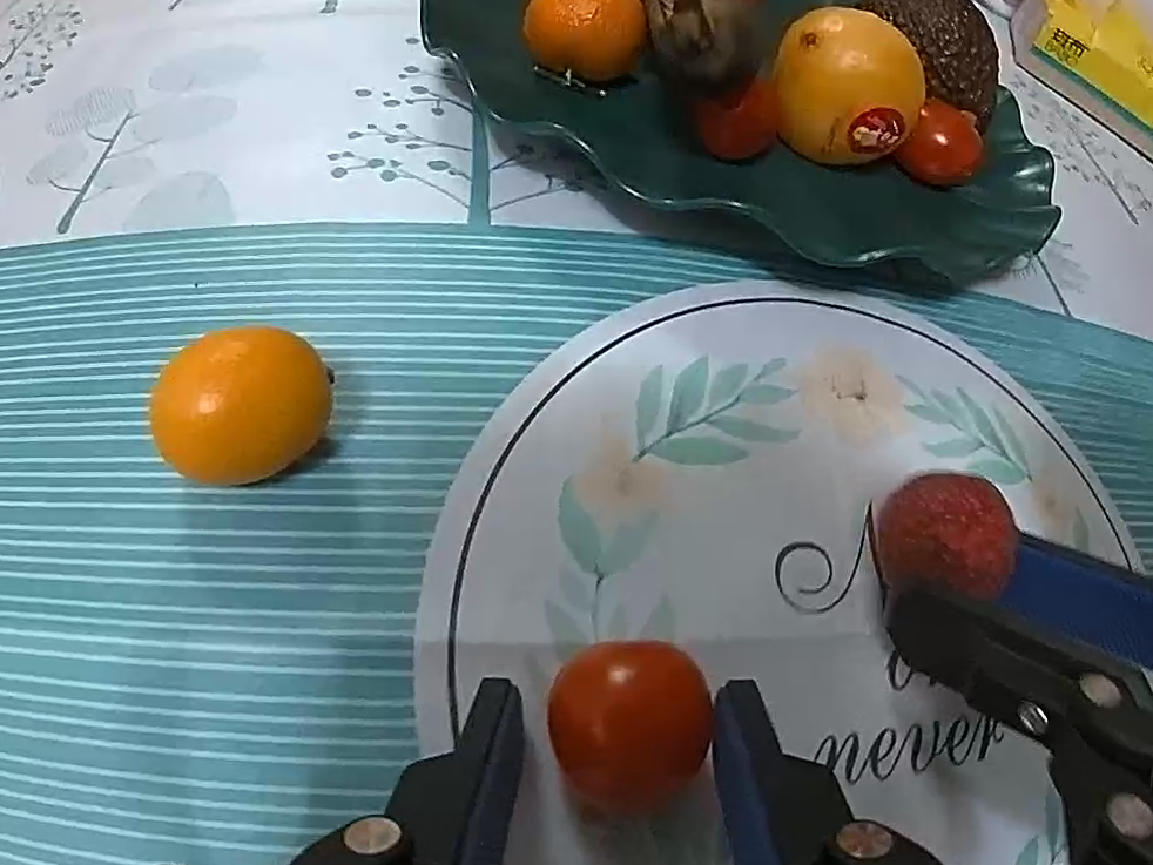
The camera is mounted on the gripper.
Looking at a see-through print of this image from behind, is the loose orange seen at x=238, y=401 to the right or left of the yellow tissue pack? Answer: Right
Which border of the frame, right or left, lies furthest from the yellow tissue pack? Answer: Left
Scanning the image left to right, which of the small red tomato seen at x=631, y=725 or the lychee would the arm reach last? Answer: The lychee
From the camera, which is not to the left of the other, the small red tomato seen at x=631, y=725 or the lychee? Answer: The lychee
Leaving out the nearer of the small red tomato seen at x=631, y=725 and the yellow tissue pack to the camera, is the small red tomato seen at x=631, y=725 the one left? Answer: No
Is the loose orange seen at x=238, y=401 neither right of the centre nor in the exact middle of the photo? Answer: Yes
